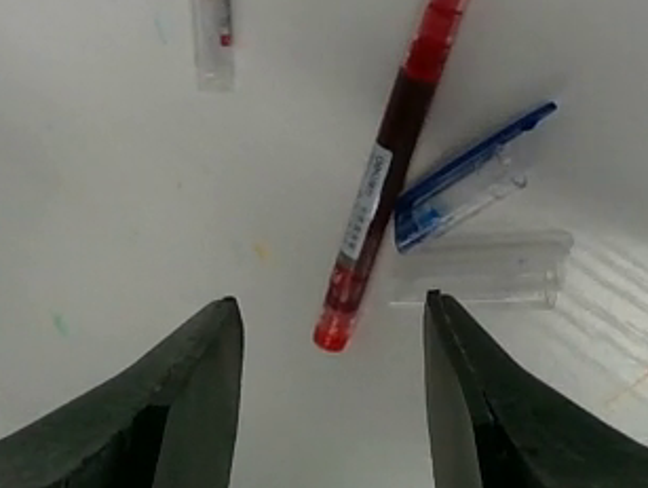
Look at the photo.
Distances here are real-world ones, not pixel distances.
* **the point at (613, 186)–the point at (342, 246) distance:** 3 inches
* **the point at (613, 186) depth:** 7 inches
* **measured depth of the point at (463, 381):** 4 inches
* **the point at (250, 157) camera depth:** 9 inches
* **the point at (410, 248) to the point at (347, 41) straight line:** 2 inches
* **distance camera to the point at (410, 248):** 8 inches
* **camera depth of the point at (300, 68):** 8 inches
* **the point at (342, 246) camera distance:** 8 inches
